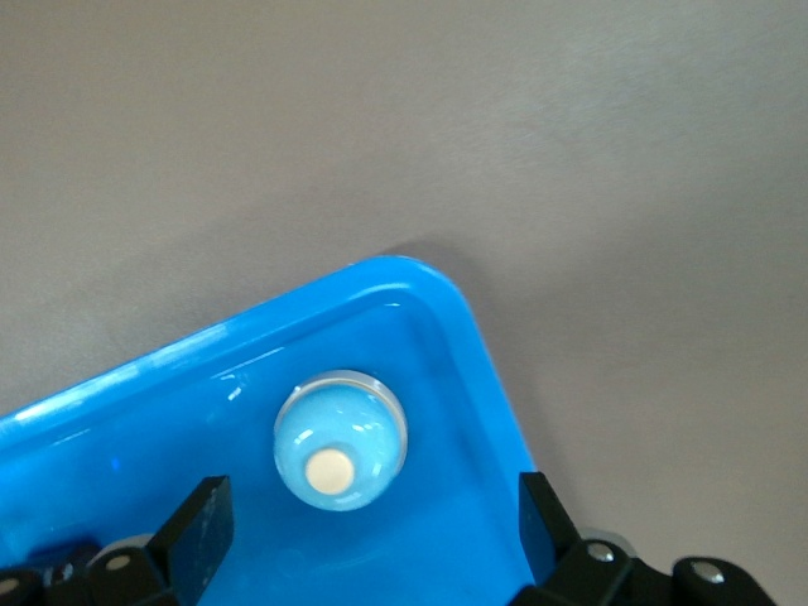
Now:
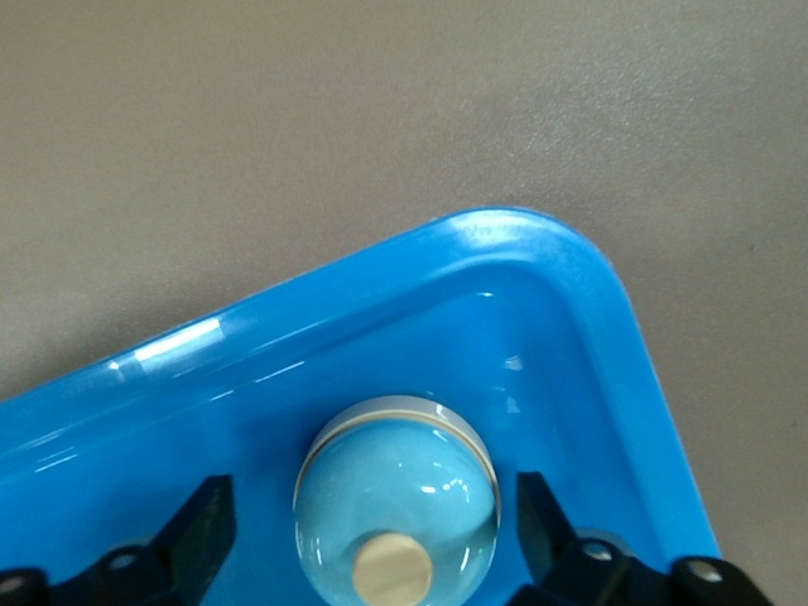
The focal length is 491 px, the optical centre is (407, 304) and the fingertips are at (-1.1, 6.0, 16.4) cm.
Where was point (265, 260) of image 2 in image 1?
[253, 283]
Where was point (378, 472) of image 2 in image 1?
[324, 416]
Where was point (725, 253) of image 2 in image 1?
[551, 283]
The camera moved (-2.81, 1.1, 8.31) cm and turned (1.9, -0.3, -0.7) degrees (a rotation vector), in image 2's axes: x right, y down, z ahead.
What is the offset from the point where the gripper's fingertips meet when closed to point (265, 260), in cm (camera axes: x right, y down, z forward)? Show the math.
Same point in image 1: (253, 283)
Lens distortion: small
With the camera's turn undone = (253, 283) rotated by (-1.9, 0.3, 0.7) degrees = (256, 297)
Shift in y = 297 − 260 = 37 px
Pixels from centre = 297 − 304 = -7 px
Depth = (focal length × move down − pixels from centre × move ahead) / shift = (491 × 1.1 − (-7) × 8.31) / 37 = (540.1 − (-58.17)) / 37 = 598.27 / 37 = 16.2 cm
Right of the camera = (x − centre x) × depth / focal length = (265 − 407) × 16.2 / 491 = -4.7 cm
Down from the camera = (y − centre y) × depth / focal length = (260 − 304) × 16.2 / 491 = -1.5 cm
Offset = (right, down, depth) − fingertips = (-4.7, -1.5, 16.2) − (-1.1, 6.0, 16.4) = (-3.6, -7.5, -0.2) cm
Would closing now pinch that exact spot? no
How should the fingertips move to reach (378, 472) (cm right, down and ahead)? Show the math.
Same point in image 1: (324, 416)
Lens distortion: small
With the camera's turn undone = (324, 416) rotated by (-1.9, 0.3, 0.7) degrees = (325, 432)
Shift in x = 325 − 378 = -53 px
Pixels from centre = 325 − 407 = -82 px
Depth = (focal length × move right − pixels from centre × move ahead) / shift = (491 × (-2.81) − (-82) × 8.31) / (-53) = (-1379.71 − (-681.42)) / (-53) = -698.29 / (-53) = 13.2 cm
Right of the camera = (x − centre x) × depth / focal length = (378 − 407) × 13.2 / 491 = -0.8 cm
Down from the camera = (y − centre y) × depth / focal length = (472 − 304) × 13.2 / 491 = 4.5 cm
Offset = (right, down, depth) − fingertips = (-0.8, 4.5, 13.2) − (-1.1, 6.0, 16.4) = (0.3, -1.5, -3.2) cm
Would closing now pinch that exact spot? maybe
